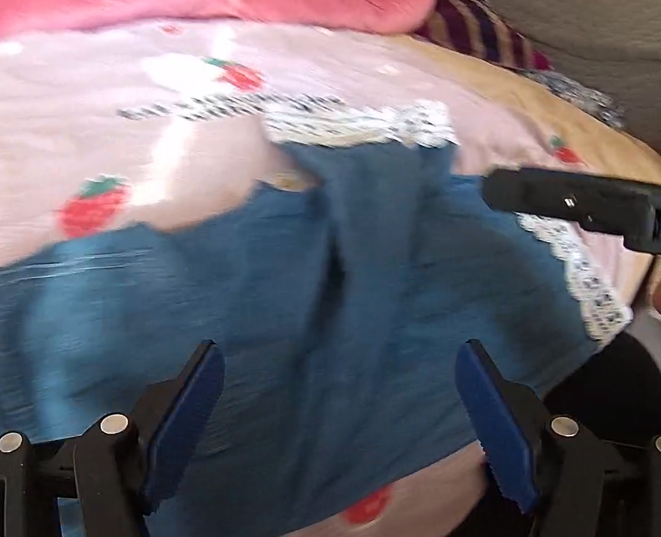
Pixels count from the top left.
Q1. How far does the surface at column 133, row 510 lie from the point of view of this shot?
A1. 52 millimetres

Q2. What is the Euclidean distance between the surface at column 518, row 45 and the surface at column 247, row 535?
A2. 1266 millimetres

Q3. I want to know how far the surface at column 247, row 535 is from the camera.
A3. 126 millimetres

